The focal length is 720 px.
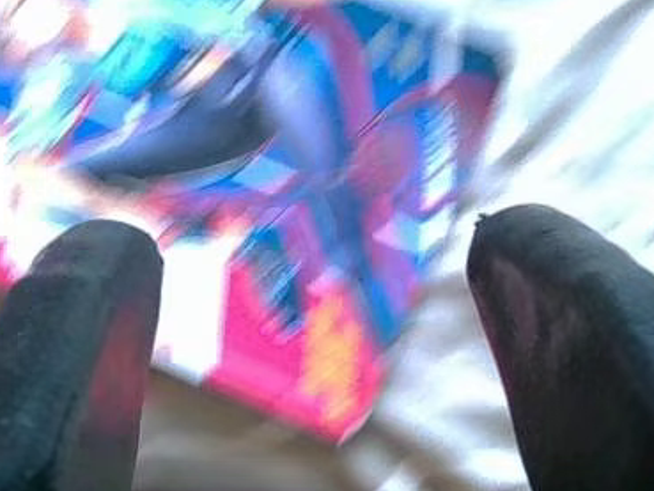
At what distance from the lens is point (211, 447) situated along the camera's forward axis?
0.27 m

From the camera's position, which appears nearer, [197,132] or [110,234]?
[110,234]

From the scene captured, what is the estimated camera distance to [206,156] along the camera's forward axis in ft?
0.82

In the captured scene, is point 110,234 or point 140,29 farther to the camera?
point 140,29

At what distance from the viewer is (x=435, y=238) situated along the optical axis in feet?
0.82

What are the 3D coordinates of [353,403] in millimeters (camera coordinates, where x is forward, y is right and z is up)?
(247, 9, -56)

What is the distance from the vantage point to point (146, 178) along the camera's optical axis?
0.809ft

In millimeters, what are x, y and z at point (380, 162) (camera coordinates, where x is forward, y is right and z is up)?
(252, 18, 29)

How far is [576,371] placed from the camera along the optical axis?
0.07 m

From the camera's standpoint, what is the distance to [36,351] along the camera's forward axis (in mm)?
61

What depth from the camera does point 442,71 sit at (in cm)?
25.6

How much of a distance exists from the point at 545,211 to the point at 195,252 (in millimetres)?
169

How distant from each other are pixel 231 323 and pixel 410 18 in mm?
124

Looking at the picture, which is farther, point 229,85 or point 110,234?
point 229,85

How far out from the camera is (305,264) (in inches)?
9.66

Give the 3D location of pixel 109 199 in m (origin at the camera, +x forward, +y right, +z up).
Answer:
(0.245, -0.075, 0.016)

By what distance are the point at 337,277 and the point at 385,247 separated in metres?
0.02

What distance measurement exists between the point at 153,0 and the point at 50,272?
20.6cm

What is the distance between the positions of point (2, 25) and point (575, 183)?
213mm

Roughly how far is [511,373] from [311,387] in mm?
156

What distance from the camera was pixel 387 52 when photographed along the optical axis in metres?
0.26
